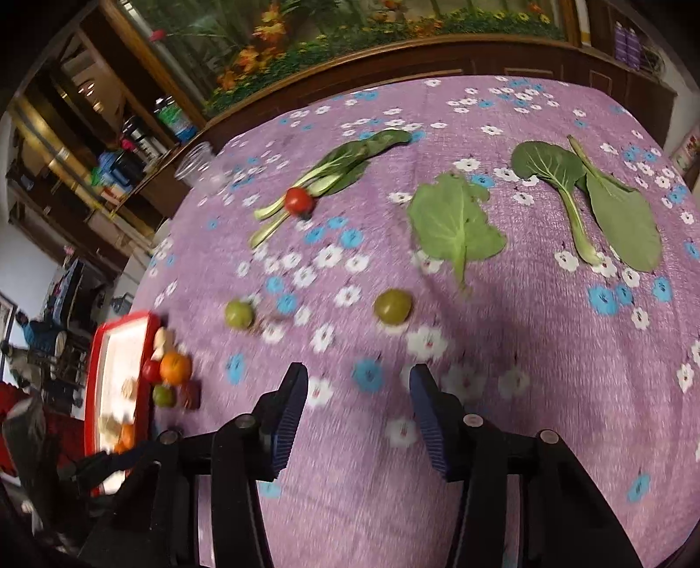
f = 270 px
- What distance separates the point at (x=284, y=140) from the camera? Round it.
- 43 cm
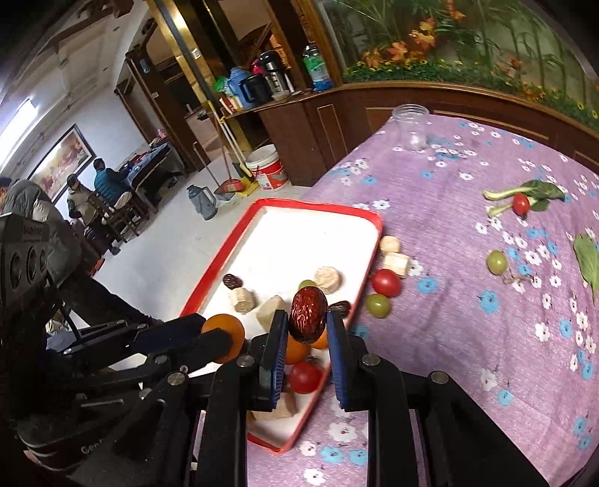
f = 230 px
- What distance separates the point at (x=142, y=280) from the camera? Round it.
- 195 cm
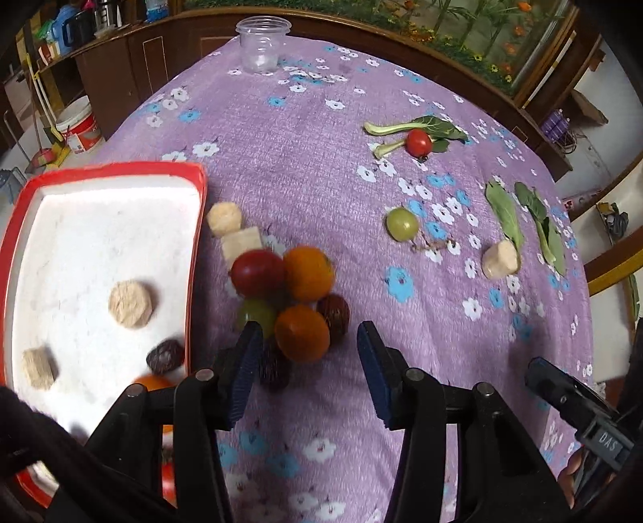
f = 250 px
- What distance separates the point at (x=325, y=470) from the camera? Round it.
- 12 cm
